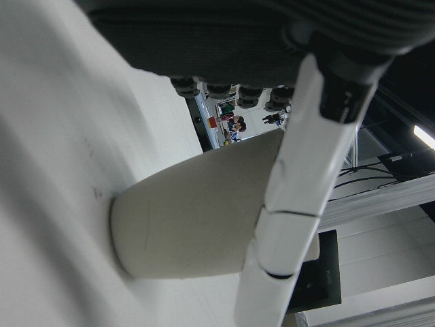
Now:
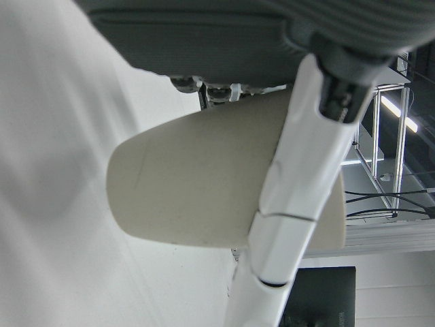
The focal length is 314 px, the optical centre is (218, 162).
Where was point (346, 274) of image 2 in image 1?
[329, 237]
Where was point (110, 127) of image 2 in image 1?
hidden
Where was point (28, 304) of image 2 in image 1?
out of view
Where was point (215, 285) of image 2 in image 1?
[232, 278]
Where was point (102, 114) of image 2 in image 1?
hidden
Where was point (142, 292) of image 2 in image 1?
[202, 307]
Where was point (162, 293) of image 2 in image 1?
[211, 302]
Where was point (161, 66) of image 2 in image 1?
on the gripper
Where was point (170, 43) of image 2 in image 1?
on the gripper
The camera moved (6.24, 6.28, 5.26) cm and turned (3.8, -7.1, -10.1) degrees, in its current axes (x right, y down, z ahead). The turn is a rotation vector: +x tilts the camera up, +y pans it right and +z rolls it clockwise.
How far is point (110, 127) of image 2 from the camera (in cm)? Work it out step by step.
Match in image 1: hidden, so can't triangulate
Depth by eye ≈ 25.7 cm
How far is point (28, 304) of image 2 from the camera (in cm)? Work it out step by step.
Match in image 1: out of view, so can't triangulate
Depth by eye ≈ 15.8 cm
